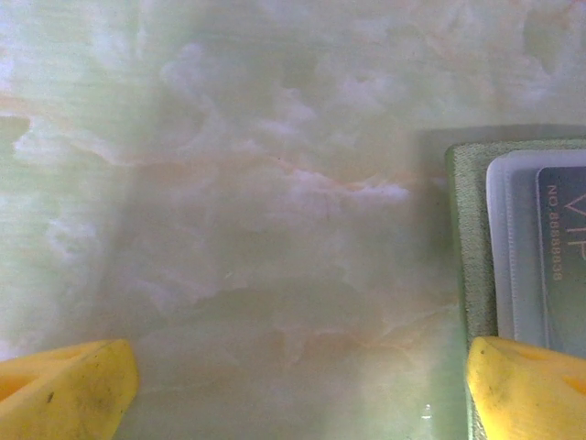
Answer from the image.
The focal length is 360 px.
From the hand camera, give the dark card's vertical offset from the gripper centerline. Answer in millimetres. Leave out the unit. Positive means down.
-34
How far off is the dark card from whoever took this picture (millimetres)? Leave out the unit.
95
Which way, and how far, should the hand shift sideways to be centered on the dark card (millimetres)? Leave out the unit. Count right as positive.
70
